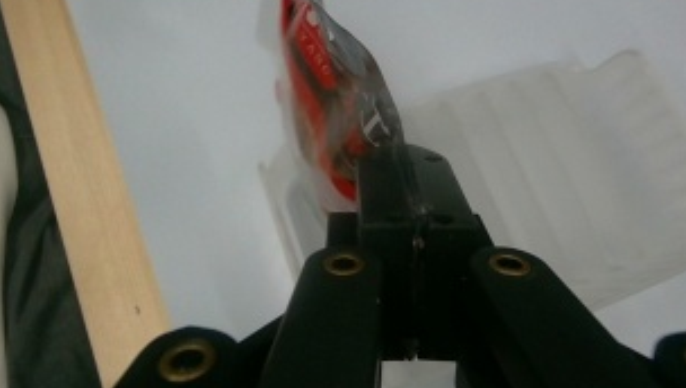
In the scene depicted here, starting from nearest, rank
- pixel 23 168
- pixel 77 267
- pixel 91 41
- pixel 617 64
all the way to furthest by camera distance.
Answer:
pixel 617 64 < pixel 77 267 < pixel 91 41 < pixel 23 168

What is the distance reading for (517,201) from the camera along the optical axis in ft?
0.95

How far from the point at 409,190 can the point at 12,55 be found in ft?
1.43

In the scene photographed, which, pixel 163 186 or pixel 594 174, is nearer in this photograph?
pixel 594 174

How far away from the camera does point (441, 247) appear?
0.273 feet

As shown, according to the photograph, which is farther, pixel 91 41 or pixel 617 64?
pixel 91 41

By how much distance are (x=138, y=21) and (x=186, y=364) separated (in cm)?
36.3

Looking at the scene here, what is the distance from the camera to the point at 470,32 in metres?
0.38

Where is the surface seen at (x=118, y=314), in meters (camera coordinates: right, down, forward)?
(-0.144, 0.077, 0.322)

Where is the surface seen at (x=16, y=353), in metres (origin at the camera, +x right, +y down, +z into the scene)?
(-0.224, 0.109, 0.344)

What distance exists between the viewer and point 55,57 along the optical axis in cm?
36.9

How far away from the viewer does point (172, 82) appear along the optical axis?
35.2 centimetres

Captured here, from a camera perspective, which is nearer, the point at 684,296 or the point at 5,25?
the point at 684,296

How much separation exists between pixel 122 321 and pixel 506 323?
1.021ft

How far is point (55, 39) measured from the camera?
0.37 meters

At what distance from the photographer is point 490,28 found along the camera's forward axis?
1.268 ft

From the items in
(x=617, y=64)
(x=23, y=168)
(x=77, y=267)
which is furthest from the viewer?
(x=23, y=168)

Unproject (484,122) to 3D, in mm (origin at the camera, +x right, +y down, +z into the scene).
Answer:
(87, -44, 298)

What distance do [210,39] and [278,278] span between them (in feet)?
0.61

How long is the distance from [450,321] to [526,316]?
23 mm

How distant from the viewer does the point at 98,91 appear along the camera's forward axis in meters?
0.34

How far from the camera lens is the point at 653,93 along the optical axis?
28.2 cm

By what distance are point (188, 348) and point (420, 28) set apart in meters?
0.36
